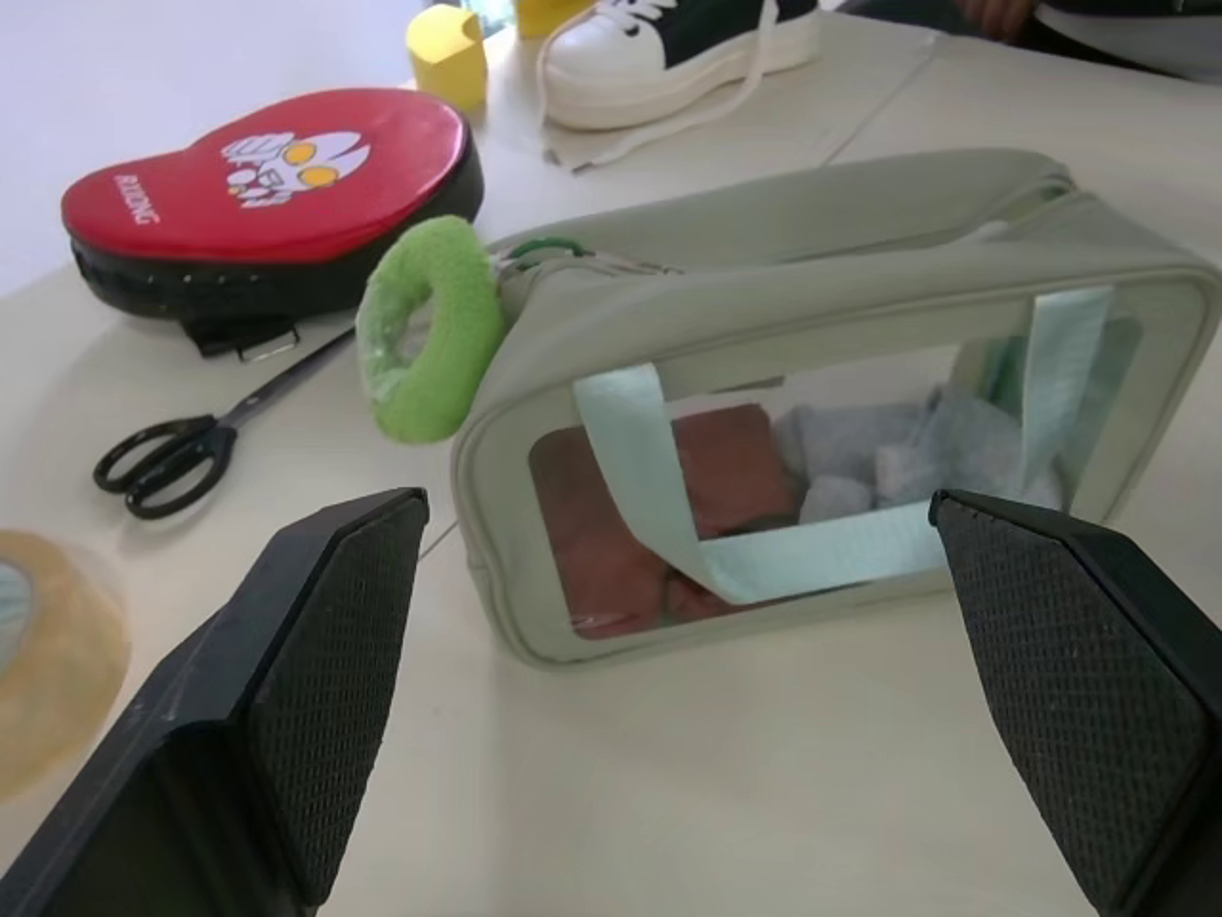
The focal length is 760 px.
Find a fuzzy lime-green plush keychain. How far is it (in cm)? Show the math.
Position in the image: (430, 325)
Edge pixels: (379, 427), (472, 230)
Size in the image = √((472 − 379)² + (427 − 230)²) = 218 px
Physical size ≈ 6.7 cm
Depth = focal length × physical size / size in the image = 760 × 6.7 / 218 = 23.4 cm
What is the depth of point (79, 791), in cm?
5.4
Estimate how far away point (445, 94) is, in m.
0.600
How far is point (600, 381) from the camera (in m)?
0.210
